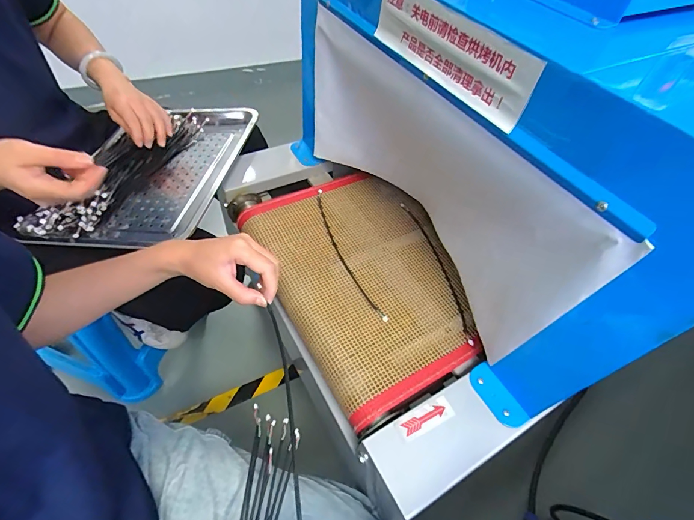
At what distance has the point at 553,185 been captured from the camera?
29.8 centimetres

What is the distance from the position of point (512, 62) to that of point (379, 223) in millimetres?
354

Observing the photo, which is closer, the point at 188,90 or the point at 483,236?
the point at 483,236

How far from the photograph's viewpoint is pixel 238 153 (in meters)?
0.690

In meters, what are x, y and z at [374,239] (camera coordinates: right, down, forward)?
(0.046, -0.033, 0.601)

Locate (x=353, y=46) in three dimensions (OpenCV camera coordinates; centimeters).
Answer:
(0.9, -28.0, 47.8)

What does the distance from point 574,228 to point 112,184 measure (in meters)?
0.672

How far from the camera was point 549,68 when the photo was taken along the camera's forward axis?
275 mm

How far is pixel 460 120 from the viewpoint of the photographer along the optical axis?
0.362m

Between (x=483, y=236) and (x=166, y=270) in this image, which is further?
(x=483, y=236)

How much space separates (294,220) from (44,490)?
0.447m

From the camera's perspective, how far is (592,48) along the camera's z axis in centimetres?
37.1

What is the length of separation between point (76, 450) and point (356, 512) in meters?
0.315

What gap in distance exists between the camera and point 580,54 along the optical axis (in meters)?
0.386

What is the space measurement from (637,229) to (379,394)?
31.6 cm

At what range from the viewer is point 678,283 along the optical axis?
25.5 centimetres

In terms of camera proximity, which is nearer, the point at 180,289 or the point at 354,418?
the point at 354,418

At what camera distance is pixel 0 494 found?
218mm

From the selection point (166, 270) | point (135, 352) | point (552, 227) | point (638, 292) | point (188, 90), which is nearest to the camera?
point (638, 292)

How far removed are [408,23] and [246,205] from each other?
386 mm

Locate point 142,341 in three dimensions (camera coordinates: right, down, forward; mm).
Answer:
(-506, 203, 904)

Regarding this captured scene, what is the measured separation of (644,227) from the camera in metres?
0.251

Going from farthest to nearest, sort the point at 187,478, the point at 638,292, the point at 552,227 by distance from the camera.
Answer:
1. the point at 187,478
2. the point at 552,227
3. the point at 638,292
